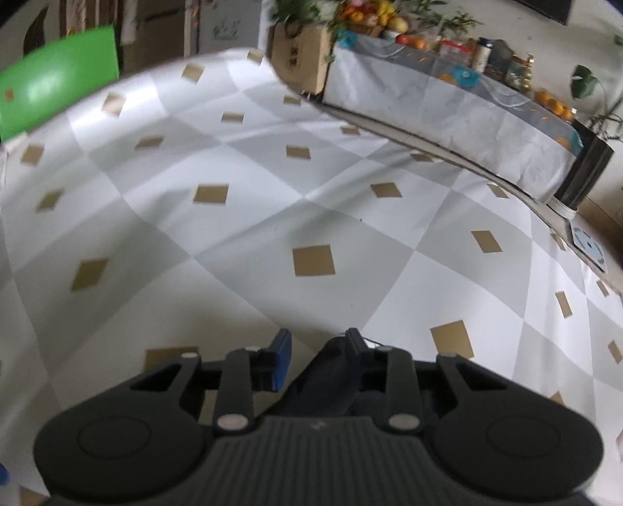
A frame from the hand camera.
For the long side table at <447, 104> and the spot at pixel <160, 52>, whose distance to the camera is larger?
the spot at pixel <160, 52>

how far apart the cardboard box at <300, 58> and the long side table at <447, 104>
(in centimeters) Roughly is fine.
~72 cm

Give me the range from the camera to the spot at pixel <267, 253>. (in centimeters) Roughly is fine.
~30 cm

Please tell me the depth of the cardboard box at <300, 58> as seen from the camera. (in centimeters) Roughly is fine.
~112 cm

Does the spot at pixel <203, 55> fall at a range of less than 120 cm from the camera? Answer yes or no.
yes

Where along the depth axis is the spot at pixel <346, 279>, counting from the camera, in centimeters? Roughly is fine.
~30 cm

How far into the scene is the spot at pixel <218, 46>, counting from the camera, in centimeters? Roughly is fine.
~122 cm

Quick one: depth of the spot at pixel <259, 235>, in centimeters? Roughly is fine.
~32 cm

